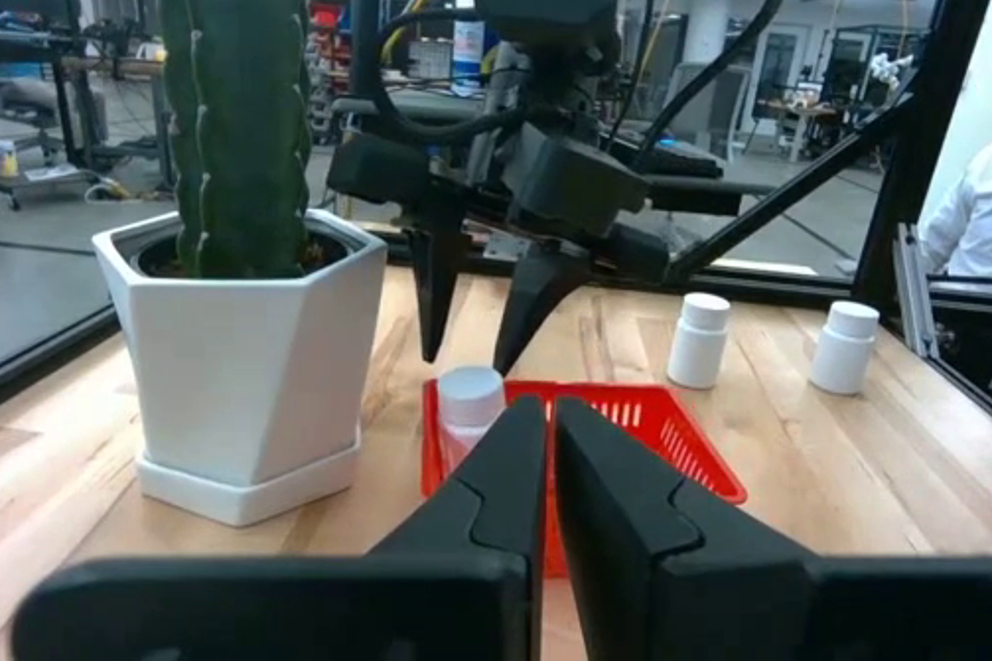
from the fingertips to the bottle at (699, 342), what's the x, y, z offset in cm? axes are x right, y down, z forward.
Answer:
(16.1, 0.6, 41.8)
